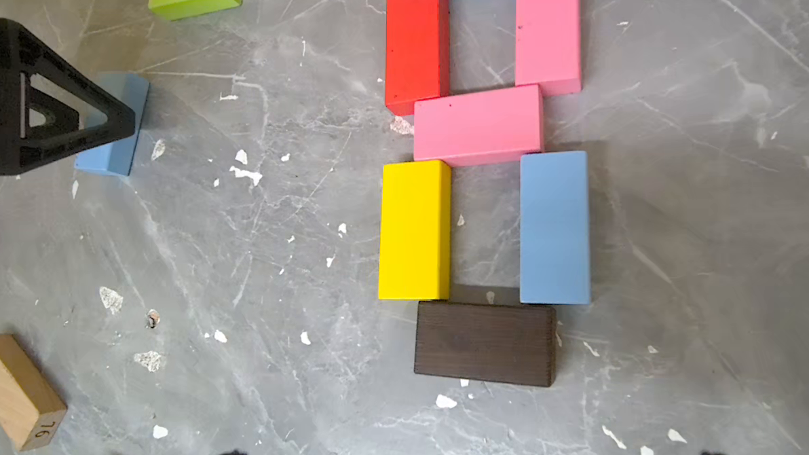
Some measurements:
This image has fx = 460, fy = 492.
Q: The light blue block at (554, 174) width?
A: 0.028 metres.
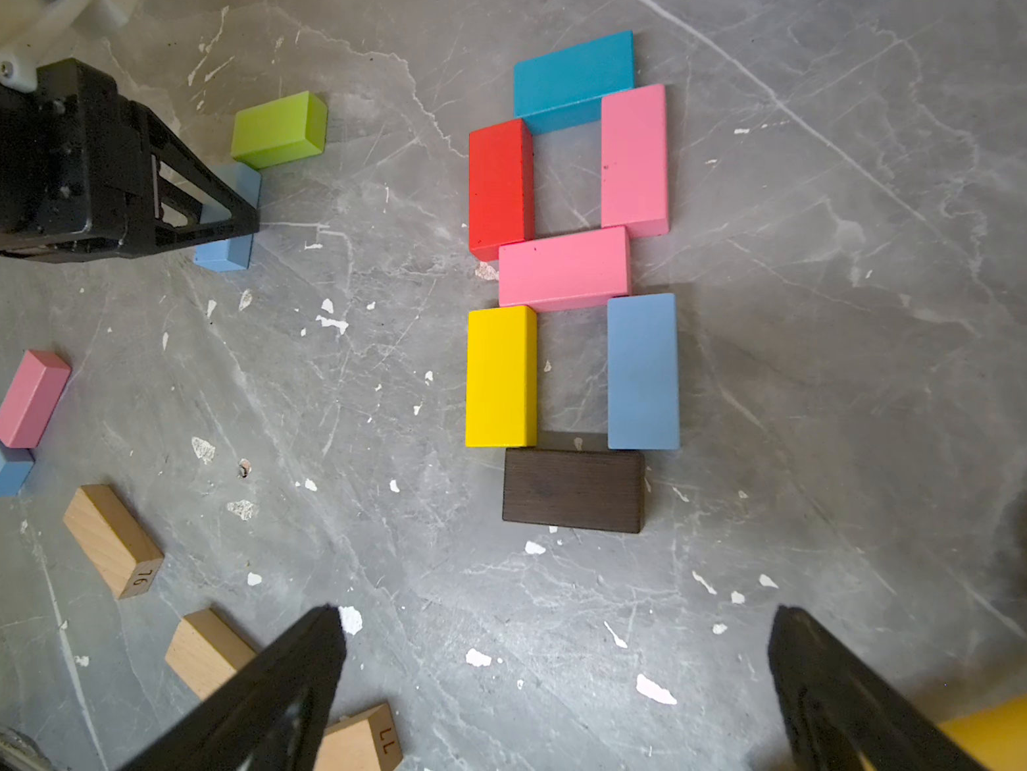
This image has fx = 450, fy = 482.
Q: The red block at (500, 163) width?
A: 0.031 metres.
